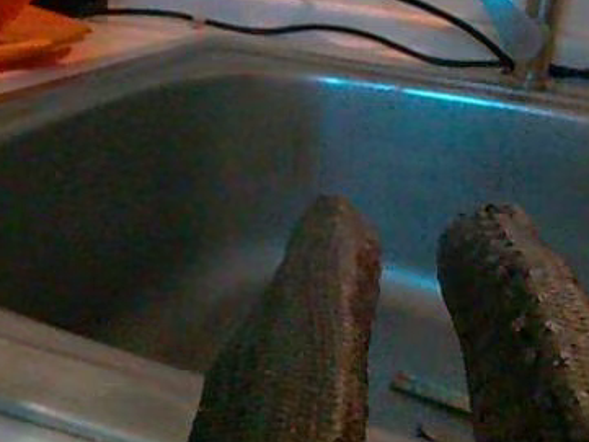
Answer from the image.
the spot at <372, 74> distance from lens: 502 mm
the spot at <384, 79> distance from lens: 497 mm
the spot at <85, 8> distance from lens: 617 mm
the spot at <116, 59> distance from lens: 493 mm
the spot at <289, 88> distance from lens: 504 mm
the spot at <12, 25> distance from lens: 492 mm
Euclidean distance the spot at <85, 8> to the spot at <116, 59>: 159 mm
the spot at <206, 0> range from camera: 614 mm
